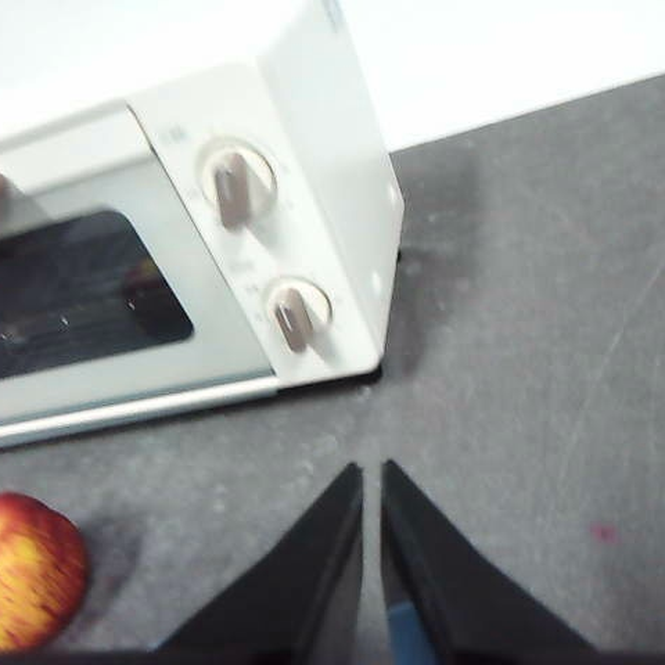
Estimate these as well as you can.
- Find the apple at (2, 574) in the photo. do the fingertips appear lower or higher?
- In the photo, the fingertips appear higher than the apple at (2, 574).
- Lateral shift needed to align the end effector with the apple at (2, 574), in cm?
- Approximately 16.5 cm to the left.
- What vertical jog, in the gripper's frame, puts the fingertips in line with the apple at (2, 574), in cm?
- Go 13.1 cm down.
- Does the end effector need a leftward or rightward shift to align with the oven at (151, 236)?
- Left, judging by the image.
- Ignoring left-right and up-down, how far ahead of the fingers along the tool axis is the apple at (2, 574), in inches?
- 4.6 in along the approach axis.
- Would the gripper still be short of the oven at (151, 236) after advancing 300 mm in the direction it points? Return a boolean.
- false
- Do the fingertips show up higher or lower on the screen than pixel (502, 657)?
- The fingertips are higher in the 2D image.
